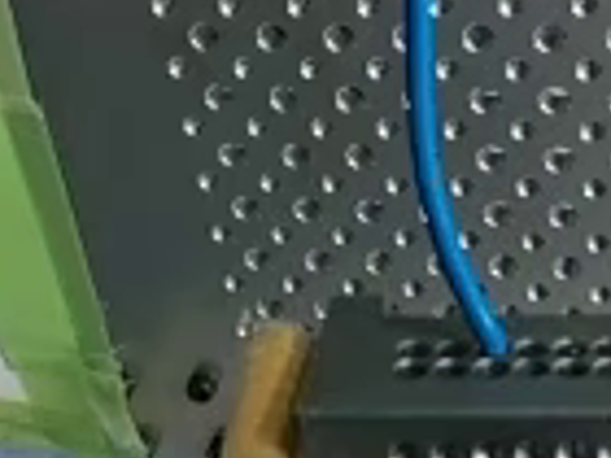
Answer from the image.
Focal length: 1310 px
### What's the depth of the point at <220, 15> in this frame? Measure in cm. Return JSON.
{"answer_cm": 37.6}

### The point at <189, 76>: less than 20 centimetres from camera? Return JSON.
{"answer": false}

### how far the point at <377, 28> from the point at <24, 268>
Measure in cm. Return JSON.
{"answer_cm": 16.1}

